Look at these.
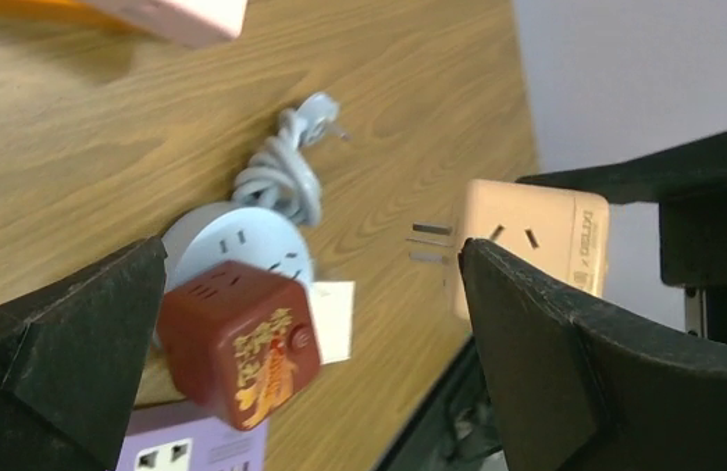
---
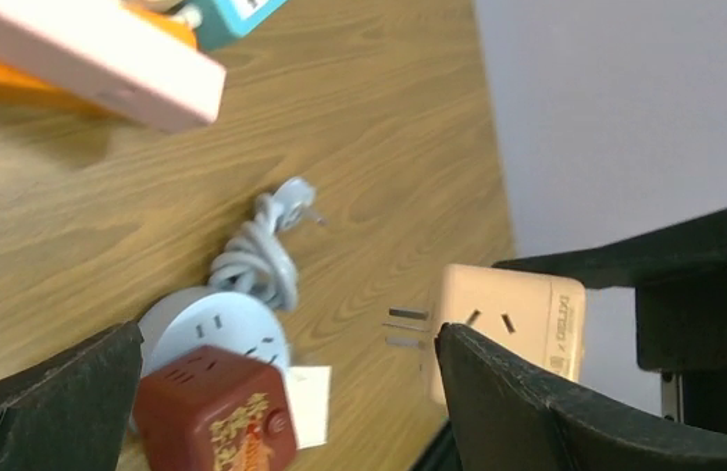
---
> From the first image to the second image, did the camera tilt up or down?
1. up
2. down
1
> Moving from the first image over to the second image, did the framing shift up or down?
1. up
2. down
1
